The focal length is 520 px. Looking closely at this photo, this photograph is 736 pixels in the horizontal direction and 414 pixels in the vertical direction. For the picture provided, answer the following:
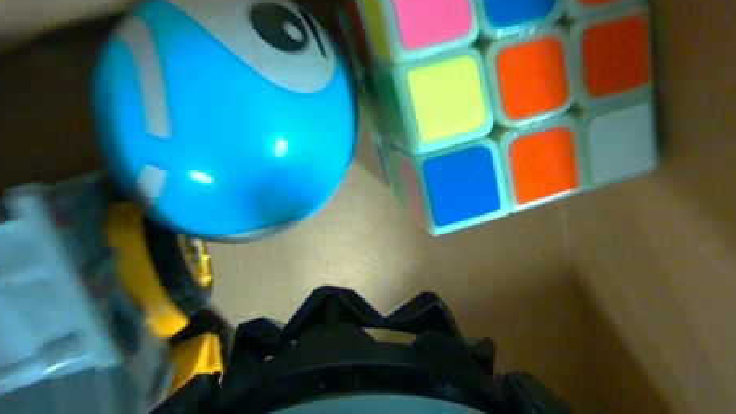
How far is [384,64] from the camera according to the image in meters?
0.109

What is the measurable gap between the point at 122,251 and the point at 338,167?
0.180ft

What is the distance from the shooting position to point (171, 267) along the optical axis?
0.431 feet

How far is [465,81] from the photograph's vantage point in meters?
0.107

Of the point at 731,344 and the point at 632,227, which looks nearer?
the point at 731,344

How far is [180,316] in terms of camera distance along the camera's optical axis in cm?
13.3

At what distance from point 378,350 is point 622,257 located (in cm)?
10.8

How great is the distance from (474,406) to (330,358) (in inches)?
0.86

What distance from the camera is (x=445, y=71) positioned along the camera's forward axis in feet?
0.346

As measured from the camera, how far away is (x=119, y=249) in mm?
122

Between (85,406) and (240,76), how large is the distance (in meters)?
0.069

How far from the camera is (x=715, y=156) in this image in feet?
0.346

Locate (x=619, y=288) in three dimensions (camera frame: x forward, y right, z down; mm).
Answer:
(160, 78, 25)

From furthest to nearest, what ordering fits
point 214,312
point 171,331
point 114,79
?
point 214,312 > point 171,331 > point 114,79

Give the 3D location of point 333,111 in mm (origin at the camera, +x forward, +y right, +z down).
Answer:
(112, -7, -20)

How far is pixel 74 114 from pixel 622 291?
17.1cm

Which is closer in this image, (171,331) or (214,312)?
(171,331)

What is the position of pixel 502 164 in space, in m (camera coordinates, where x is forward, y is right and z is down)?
(0.112, 0.029, -0.009)

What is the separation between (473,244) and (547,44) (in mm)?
86

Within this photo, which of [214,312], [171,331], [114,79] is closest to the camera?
[114,79]

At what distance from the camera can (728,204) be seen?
10.6 cm

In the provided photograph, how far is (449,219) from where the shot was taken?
113 mm
